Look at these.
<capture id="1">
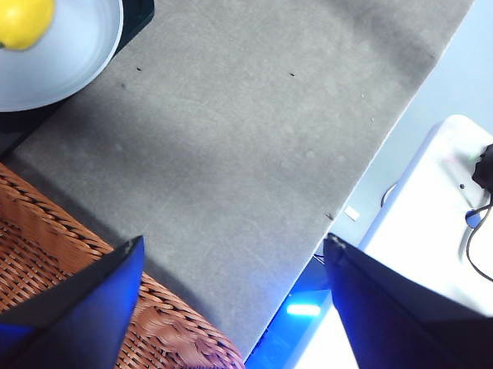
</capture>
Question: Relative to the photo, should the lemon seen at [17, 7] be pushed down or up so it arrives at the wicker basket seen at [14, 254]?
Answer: down

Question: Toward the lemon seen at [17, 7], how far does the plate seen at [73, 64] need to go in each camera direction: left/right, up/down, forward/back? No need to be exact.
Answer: left 3cm / up 4cm / back 4cm

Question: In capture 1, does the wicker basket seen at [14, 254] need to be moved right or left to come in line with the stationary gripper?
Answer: right

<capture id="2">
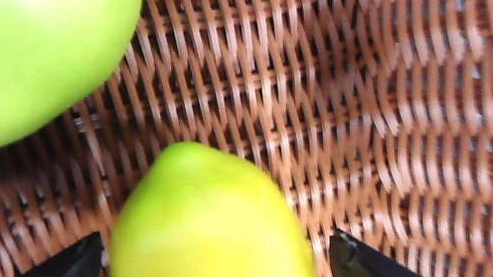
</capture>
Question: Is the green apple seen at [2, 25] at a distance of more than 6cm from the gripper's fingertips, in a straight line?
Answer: yes

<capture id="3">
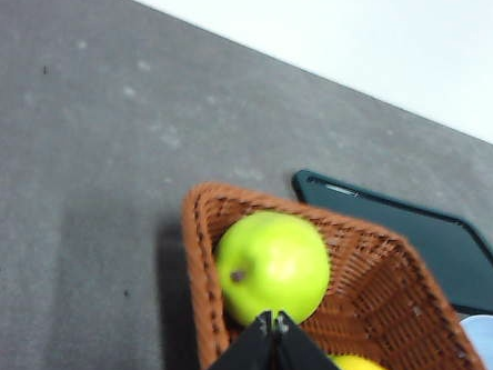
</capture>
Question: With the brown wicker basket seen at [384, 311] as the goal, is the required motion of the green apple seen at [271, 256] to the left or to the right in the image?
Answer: right

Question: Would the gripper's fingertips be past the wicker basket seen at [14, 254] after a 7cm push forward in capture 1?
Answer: no

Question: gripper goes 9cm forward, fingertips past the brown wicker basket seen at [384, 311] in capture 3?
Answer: no

